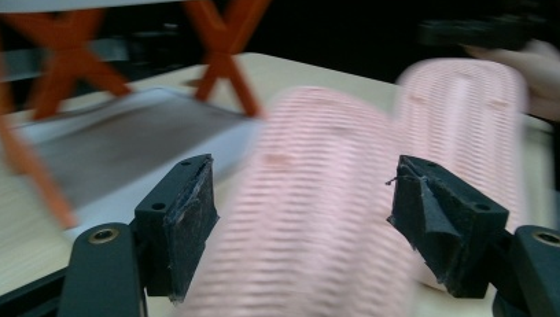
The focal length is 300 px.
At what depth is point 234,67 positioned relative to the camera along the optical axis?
0.38 meters

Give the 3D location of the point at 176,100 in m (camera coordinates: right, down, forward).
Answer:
(-0.153, -0.085, 0.441)

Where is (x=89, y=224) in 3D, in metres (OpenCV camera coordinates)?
(-0.148, 0.051, 0.231)

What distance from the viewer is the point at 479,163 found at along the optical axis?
0.794 feet

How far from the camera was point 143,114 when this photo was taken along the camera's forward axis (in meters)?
0.40

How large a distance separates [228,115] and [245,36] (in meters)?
0.10

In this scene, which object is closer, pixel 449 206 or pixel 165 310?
pixel 449 206

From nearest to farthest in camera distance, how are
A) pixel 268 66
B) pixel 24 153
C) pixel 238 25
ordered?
pixel 24 153, pixel 238 25, pixel 268 66

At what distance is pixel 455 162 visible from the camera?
24.8 centimetres

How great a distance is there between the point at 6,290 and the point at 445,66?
0.43m

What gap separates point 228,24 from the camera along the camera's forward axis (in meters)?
0.35

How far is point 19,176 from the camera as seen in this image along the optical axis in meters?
0.29

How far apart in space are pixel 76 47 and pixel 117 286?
43.0 centimetres

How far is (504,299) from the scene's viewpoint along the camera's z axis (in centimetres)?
6.4

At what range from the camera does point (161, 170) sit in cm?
29.5

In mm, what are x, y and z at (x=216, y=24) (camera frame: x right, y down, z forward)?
(-79, -166, 367)

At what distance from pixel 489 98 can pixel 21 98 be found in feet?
5.03

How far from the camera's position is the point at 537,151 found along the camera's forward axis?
37.7 cm

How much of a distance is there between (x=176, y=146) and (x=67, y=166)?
10.6 centimetres

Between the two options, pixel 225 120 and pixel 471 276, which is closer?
pixel 471 276

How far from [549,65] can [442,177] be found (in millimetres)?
391

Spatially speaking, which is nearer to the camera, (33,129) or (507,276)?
(507,276)

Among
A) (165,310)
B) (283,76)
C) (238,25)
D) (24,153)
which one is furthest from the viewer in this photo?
(283,76)
